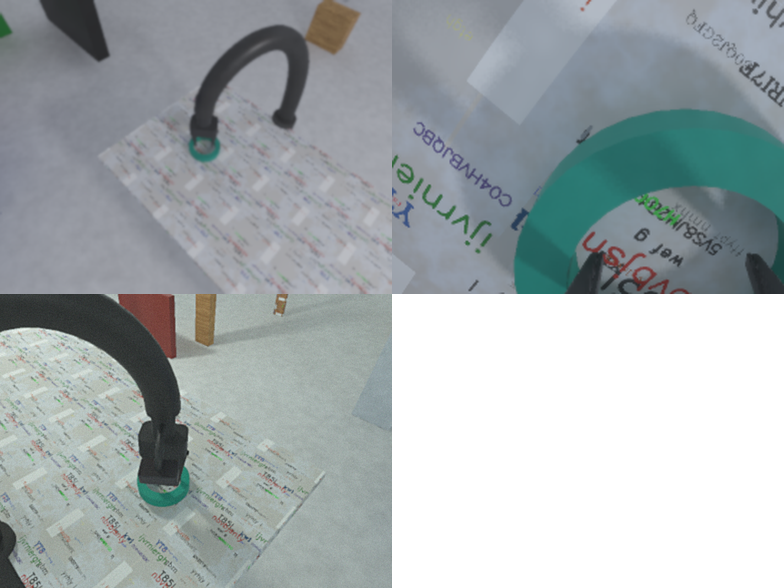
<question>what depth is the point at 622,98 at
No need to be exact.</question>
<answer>about 14 centimeters</answer>
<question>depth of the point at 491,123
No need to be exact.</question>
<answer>about 14 centimeters</answer>
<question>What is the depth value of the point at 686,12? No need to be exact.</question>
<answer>about 12 centimeters</answer>
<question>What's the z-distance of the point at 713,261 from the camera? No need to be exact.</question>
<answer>about 15 centimeters</answer>
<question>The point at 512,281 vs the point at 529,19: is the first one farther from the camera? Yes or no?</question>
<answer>yes</answer>
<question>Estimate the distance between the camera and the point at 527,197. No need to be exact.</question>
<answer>about 15 centimeters</answer>
